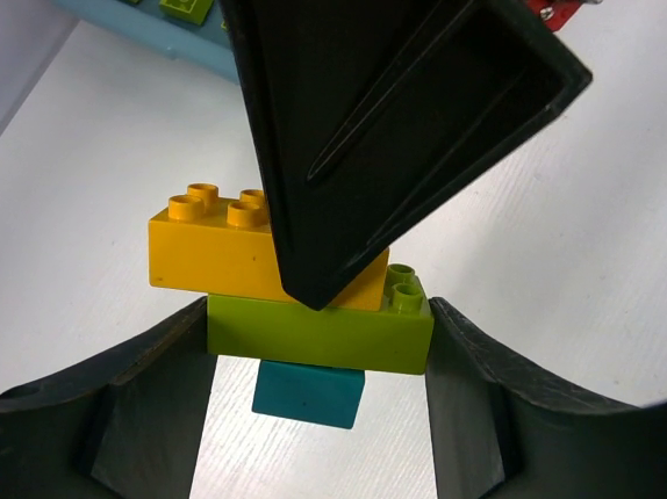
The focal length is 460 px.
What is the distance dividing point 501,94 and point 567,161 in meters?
0.296

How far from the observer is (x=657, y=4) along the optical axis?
35.5 cm

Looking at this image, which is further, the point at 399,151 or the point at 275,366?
the point at 275,366

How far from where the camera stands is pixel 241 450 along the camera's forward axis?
342 mm

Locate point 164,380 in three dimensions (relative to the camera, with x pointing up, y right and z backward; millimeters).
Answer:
(-29, -38, -101)

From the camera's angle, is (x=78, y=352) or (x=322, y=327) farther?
(x=78, y=352)

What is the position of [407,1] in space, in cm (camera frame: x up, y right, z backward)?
(4.4, 1.3, -8.1)

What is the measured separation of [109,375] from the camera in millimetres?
84

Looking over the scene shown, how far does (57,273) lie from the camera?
1.350ft

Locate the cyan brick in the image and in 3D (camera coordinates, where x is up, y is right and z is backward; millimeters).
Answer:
[306, 392], at (-43, -8, -134)

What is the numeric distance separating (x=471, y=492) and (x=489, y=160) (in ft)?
0.211

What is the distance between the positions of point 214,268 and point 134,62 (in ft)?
1.356

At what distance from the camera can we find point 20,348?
0.401 metres

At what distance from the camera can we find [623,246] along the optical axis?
32.0cm

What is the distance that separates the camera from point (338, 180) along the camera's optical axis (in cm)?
9.9

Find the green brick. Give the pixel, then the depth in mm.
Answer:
[314, 334], 127 mm

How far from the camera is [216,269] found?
0.403ft

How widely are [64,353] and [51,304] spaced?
48mm

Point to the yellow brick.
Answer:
[209, 251]

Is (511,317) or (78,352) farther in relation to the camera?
(78,352)
